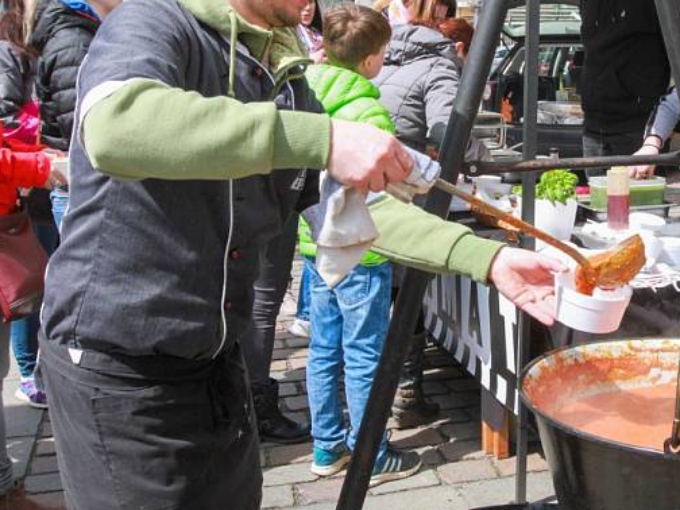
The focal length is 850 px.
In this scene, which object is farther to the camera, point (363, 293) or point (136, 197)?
point (363, 293)

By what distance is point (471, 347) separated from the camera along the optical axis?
3571 mm

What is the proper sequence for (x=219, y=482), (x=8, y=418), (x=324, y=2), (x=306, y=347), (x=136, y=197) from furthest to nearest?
(x=324, y=2), (x=306, y=347), (x=8, y=418), (x=219, y=482), (x=136, y=197)

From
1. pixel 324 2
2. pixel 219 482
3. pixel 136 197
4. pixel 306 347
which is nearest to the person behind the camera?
pixel 136 197

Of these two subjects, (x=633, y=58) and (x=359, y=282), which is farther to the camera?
(x=633, y=58)

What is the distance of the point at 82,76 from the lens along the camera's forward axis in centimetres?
134

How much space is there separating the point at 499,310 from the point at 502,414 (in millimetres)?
505

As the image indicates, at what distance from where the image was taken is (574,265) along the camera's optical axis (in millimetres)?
1787

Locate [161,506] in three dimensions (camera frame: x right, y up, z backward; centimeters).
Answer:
(-31, -44, -154)

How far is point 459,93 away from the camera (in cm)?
178

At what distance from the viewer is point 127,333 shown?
4.72 feet

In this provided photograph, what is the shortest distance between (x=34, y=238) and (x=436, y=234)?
183 cm

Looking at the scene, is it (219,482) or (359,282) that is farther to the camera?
(359,282)

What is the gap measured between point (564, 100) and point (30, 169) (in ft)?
24.0

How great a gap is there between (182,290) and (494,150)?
16.0 feet

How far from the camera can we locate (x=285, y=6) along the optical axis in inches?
58.3

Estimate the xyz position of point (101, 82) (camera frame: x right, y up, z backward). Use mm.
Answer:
(-350, 255, -1271)

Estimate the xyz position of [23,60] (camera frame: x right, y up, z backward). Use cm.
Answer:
(-153, 95, -421)

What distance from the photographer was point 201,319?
4.83ft

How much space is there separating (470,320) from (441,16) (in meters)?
2.01

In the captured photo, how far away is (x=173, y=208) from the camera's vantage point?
1409 mm

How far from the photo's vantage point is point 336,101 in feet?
9.56

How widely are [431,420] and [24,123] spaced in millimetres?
2446
